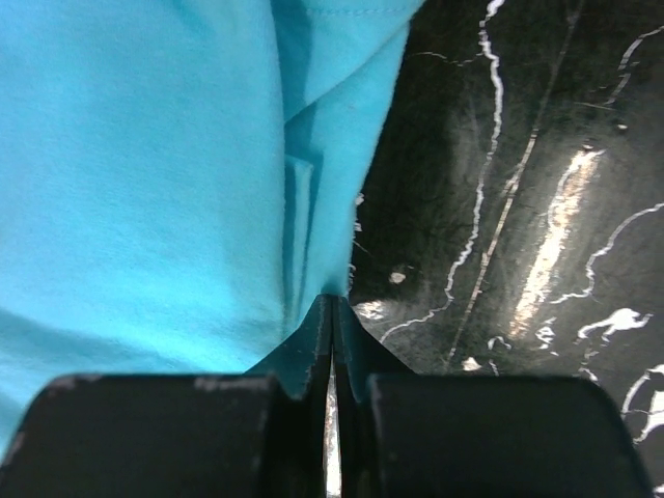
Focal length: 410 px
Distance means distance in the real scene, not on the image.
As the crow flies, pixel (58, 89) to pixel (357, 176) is eighty-six millimetres.
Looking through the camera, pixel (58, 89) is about one hundred nine millimetres away.
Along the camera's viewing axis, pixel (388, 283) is one hundred forty-eight millimetres out.
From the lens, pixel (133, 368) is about one hundred forty-nine millimetres away.
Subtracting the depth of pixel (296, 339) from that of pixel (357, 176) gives twenty-four millimetres.
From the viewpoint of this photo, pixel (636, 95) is one hundred fifteen millimetres away.
